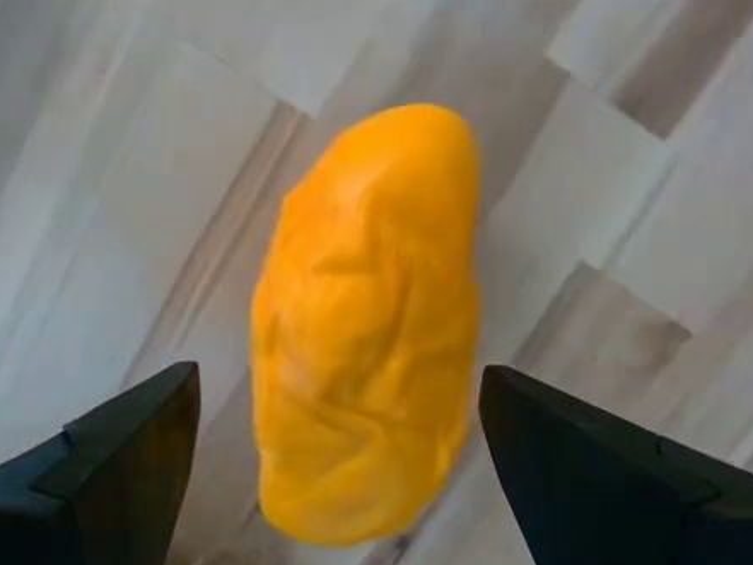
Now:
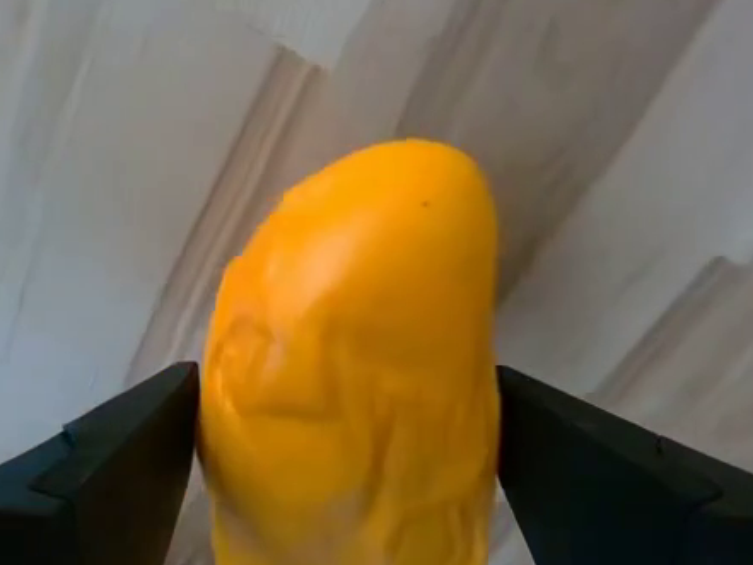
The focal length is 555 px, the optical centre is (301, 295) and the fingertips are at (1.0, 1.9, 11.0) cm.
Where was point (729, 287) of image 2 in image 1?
[592, 286]
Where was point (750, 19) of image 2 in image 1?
[583, 104]
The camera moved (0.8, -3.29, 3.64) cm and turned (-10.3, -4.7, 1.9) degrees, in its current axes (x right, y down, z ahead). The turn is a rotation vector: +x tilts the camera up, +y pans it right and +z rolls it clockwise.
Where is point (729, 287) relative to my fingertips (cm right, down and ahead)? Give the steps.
In image 1: (592, 286)
Lens distortion: small
With the camera's turn undone = (592, 286) rotated by (10.3, 4.7, -1.9) degrees = (658, 171)
Parallax in y = 171 - 287 = -116 px
Pixels from centre = 171 - 295 = -124 px
Depth = (focal length × move down - pixels from centre × move ahead) / parallax = (555 × (-3.29) - (-124) × 3.64) / (-116) = (-1825.95 - (-451.36)) / (-116) = -1374.59 / (-116) = 11.8 cm
Right of the camera = (x - centre x) × depth / focal length = (729 - 301) × 11.8 / 555 = 9.1 cm
Down from the camera = (y - centre y) × depth / focal length = (287 - 295) × 11.8 / 555 = -0.2 cm
From the fingertips = (right, down, depth) - fingertips = (9.1, -0.2, 11.8) - (1.0, 1.9, 11.0) = (8.1, -2.1, 0.8) cm
Between the fingers? no
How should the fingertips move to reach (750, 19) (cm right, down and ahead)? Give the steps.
In image 1: (583, 104)
Lens distortion: small
With the camera's turn undone = (583, 104) rotated by (10.3, 4.7, -1.9) degrees = (662, -41)
Parallax in x = 662 - 750 = -88 px
Pixels from centre = 662 - 301 = 361 px
Depth = (focal length × move right - pixels from centre × move ahead) / parallax = (555 × 0.8 - 361 × 3.64) / (-88) = (444 - 1314.04) / (-88) = -870.04 / (-88) = 9.9 cm
Right of the camera ≈ 8.1 cm
Down from the camera ≈ -5.0 cm
From the fingertips = (right, down, depth) - fingertips = (8.1, -5.0, 9.9) - (1.0, 1.9, 11.0) = (7.1, -6.9, -1.1) cm
Between the fingers? no
